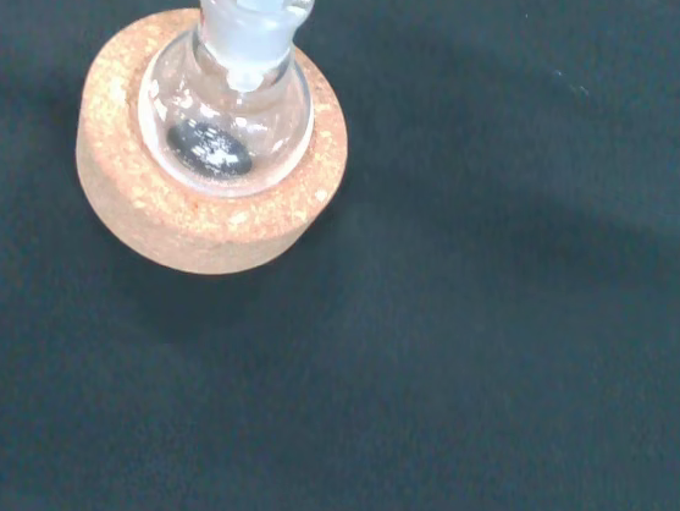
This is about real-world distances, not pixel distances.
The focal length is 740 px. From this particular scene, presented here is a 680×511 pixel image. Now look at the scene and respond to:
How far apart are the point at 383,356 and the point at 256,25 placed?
0.379ft

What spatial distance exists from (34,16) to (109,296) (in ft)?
0.317

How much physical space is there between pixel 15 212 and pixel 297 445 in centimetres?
10.6

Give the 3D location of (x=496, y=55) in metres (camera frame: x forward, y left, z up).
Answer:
(0.315, -0.066, 0.085)

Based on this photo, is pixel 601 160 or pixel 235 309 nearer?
pixel 235 309

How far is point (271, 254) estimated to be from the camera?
233mm

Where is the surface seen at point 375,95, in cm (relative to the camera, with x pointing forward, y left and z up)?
(28.3, -1.3, 6.1)

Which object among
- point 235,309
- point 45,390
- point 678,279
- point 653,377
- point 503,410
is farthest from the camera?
point 678,279

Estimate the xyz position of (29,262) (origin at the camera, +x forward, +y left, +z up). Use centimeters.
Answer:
(21.5, 8.8, -0.2)

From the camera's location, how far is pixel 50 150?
22.9 centimetres

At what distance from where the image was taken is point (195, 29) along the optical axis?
198mm

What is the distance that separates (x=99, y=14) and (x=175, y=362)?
0.120 m

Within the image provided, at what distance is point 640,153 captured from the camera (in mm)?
326

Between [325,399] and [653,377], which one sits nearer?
[325,399]

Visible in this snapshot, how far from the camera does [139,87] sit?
0.212 metres

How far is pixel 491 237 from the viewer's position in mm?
279

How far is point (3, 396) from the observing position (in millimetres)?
200

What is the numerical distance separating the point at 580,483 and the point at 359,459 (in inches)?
3.22

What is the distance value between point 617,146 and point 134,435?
23.2cm

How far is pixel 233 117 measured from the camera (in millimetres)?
205

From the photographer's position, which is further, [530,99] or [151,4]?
[530,99]

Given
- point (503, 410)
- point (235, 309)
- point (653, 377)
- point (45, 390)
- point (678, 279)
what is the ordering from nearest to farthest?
point (45, 390) < point (235, 309) < point (503, 410) < point (653, 377) < point (678, 279)

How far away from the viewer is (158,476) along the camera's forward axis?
0.207 metres
